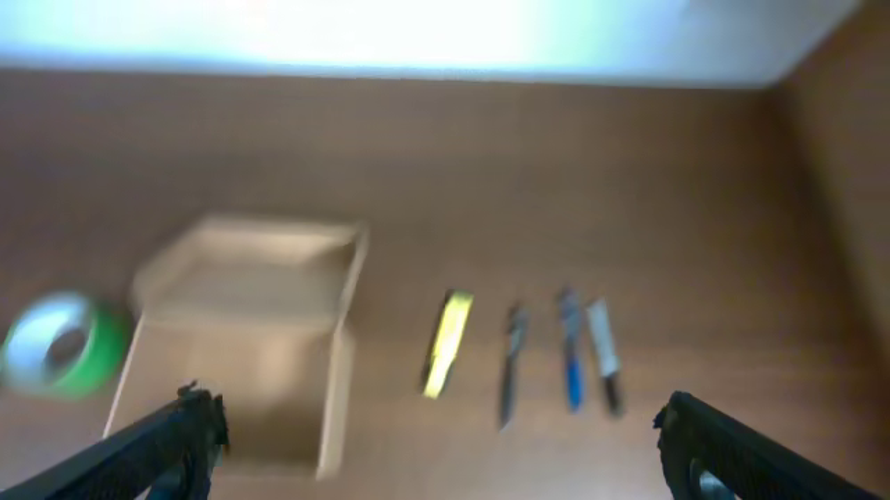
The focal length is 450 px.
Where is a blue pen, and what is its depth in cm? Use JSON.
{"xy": [570, 306], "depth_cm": 55.8}
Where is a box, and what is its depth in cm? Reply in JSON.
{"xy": [242, 292], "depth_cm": 48.0}
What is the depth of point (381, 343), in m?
0.529
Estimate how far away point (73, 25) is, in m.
0.619
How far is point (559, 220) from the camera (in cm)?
60.9
